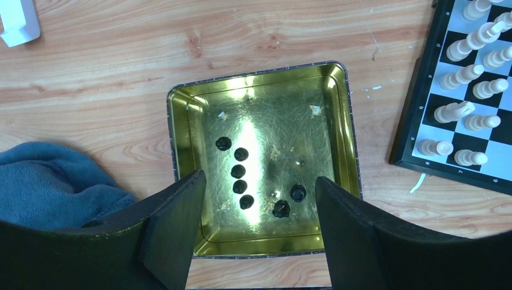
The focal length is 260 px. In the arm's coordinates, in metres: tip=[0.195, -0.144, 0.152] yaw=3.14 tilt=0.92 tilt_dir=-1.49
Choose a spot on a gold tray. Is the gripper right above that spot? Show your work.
Gold tray: pixel (278, 127)
Going straight down, the gripper lands at: (274, 170)
Gap right in the image: about 0.003 m
Gap up in the image: about 0.047 m
Image right, in the arm's axes = (cos(yaw), sin(yaw)) = (cos(3.14), sin(3.14)) = (-1.000, 0.002)
Image up, in the arm's axes = (-sin(yaw), cos(yaw)) = (-0.002, -1.000)
Move = gap right * image right + gap up * image up = 0.003 * (-1.000, 0.002) + 0.047 * (-0.002, -1.000) = (-0.003, -0.047) m
Goal = tip + move = (0.195, -0.144) + (-0.003, -0.047) = (0.192, -0.191) m
Length of the move = sqrt((-0.003)^2 + (-0.047)^2) = 0.047 m
Lined up (within 0.02 m)? 0.047 >= 0.02, so no
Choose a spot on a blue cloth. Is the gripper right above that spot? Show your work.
Blue cloth: pixel (48, 180)
Going straight down, the gripper lands at: (274, 170)
Gap right in the image: about -0.227 m
Gap up in the image: about -0.014 m
Image right, in the arm's axes = (cos(yaw), sin(yaw)) = (cos(3.14), sin(3.14)) = (-1.000, 0.002)
Image up, in the arm's axes = (-sin(yaw), cos(yaw)) = (-0.002, -1.000)
Move = gap right * image right + gap up * image up = -0.227 * (-1.000, 0.002) + (-0.014) * (-0.002, -1.000) = (0.227, 0.014) m
Goal = tip + move = (0.195, -0.144) + (0.227, 0.014) = (0.422, -0.130) m
Length of the move = sqrt(0.227^2 + 0.014^2) = 0.227 m
Lined up (within 0.02 m)? 0.227 >= 0.02, so no
